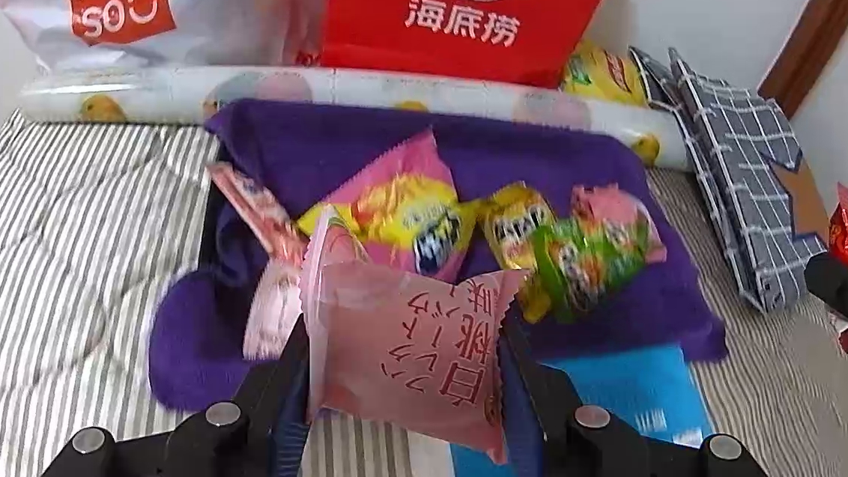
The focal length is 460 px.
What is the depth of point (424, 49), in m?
0.38
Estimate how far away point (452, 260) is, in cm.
26.5
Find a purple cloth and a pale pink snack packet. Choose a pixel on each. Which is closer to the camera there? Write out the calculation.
Purple cloth: pixel (300, 149), depth ≈ 33.2 cm
Pale pink snack packet: pixel (404, 348), depth ≈ 9.7 cm
Compare the depths: 9.7 < 33.2
Closer: pale pink snack packet
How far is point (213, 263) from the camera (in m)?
0.23
